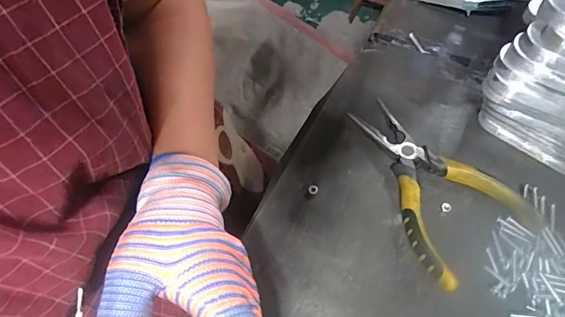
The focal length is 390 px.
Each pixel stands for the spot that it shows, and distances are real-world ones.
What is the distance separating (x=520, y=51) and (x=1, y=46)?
29.1 cm

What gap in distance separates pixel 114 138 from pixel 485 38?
1.158 feet

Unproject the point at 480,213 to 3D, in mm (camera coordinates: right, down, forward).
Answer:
(145, 40, 283)

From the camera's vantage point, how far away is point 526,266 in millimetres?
261

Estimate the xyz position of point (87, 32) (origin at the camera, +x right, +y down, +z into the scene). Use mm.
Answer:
(-98, -63, 194)

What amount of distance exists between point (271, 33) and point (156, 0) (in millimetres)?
1333

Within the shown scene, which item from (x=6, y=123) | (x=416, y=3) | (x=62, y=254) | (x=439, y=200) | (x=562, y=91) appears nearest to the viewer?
(x=6, y=123)

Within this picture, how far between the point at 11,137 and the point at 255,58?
4.140 feet

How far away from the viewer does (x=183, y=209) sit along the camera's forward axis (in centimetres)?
21.9

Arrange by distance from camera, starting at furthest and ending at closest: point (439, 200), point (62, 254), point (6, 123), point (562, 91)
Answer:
point (439, 200) > point (562, 91) > point (62, 254) > point (6, 123)

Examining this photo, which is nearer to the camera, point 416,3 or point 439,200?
point 439,200

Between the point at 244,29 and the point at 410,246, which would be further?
the point at 244,29

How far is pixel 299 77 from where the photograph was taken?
1432mm

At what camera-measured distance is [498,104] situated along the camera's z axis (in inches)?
11.45

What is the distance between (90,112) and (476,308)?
0.26 metres

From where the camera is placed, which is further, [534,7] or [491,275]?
[534,7]

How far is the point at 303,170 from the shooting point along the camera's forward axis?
0.31m

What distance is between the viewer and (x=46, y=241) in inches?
7.71

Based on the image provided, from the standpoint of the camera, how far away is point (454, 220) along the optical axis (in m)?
0.28

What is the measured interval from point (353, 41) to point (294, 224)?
126.2cm

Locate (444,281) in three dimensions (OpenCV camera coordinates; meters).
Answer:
(0.104, 0.079, 0.250)

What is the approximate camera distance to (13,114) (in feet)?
0.58

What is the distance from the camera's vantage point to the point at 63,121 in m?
0.20
